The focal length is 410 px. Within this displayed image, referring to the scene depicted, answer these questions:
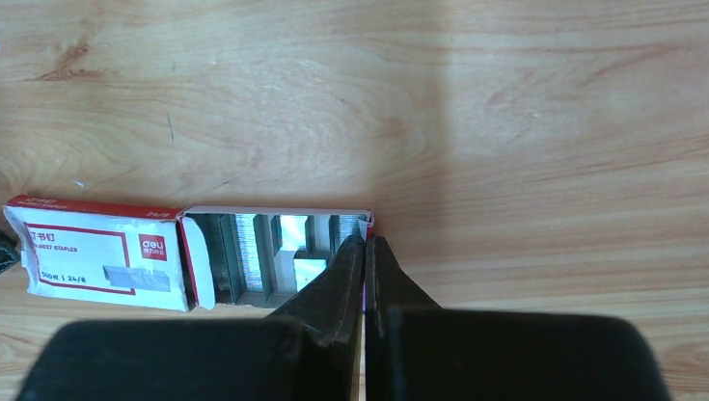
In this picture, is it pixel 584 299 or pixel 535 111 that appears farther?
pixel 584 299

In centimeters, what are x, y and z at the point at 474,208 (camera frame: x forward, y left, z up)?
(14.1, -4.1, -0.3)

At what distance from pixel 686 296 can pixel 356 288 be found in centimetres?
12.7

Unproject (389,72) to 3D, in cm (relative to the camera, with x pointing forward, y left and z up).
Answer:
(12.8, -1.1, 4.0)

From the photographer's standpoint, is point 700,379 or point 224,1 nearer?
point 224,1

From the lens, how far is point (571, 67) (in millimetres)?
121

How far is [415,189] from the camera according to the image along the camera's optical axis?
142 millimetres

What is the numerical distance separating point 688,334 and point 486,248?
0.083 metres

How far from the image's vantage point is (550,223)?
13.9 cm

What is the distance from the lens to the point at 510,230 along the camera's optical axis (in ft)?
0.468

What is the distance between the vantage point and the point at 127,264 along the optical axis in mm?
155

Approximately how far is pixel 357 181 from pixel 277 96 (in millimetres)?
39

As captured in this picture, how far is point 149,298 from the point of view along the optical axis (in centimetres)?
16.0

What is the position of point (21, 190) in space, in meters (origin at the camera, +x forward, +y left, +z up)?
(0.163, 0.130, 0.004)

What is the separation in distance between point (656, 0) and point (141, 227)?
0.176 metres

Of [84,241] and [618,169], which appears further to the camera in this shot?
[84,241]

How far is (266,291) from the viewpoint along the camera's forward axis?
15.6cm

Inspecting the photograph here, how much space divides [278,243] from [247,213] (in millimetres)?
15

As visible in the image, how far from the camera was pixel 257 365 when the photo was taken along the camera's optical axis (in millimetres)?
32

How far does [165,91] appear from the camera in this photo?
140 mm

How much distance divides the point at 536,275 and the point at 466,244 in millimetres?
28
